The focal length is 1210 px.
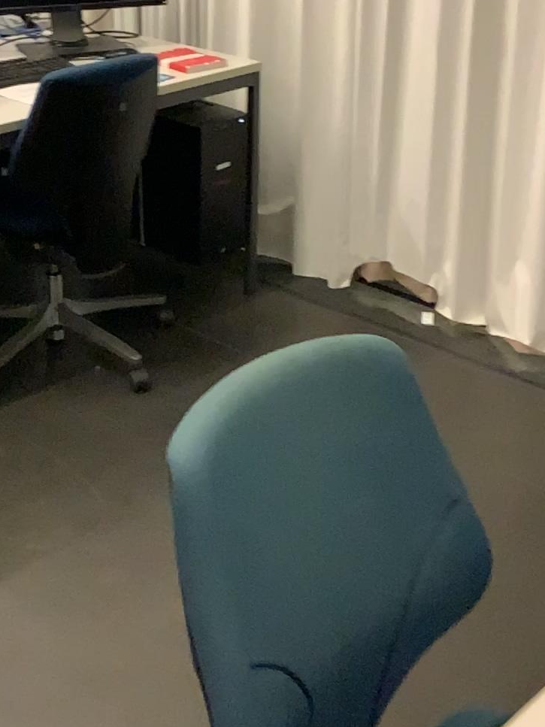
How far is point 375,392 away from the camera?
1283mm

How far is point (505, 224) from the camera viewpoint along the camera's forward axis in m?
3.26

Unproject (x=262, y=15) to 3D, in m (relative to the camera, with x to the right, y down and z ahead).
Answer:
(-0.03, -1.07, 3.64)

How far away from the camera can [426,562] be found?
132 cm

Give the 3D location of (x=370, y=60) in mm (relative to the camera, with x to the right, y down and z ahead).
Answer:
(280, -857, 3381)

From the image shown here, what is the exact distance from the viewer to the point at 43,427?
9.77ft

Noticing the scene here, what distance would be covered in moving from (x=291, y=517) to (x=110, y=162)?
1.89m

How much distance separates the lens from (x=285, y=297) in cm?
373

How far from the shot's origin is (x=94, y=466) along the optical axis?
2.83 metres

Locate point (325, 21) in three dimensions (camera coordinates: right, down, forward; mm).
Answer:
(158, -1005, 3485)

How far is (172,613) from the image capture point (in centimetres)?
238

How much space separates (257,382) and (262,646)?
24 centimetres

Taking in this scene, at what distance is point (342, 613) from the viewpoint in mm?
1233

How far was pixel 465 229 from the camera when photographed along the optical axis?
3361 millimetres
